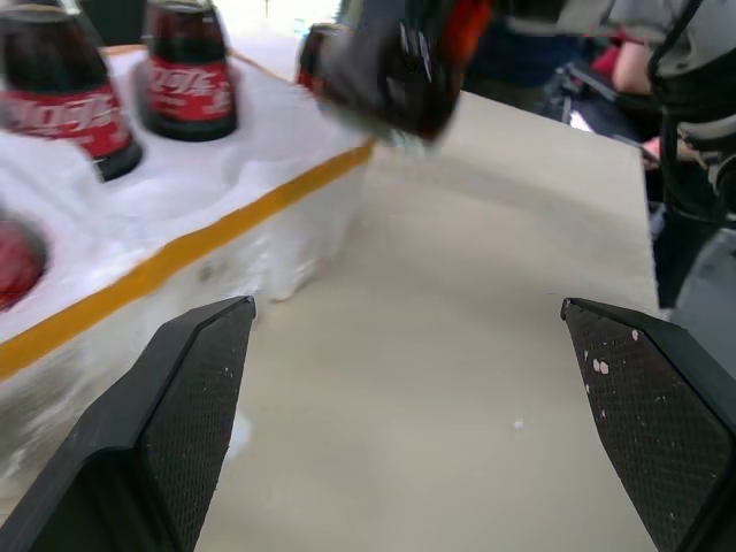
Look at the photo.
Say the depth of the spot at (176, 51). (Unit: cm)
Estimated at 25.9 cm.
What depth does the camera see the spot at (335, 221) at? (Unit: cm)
The spot at (335, 221) sits about 29.1 cm away.
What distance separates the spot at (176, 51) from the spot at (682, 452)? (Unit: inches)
roughly 11.5 in
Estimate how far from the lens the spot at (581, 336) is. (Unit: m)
0.096 m.
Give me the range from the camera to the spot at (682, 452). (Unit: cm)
Its depth is about 6.5 cm.
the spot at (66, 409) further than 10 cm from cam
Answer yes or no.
yes
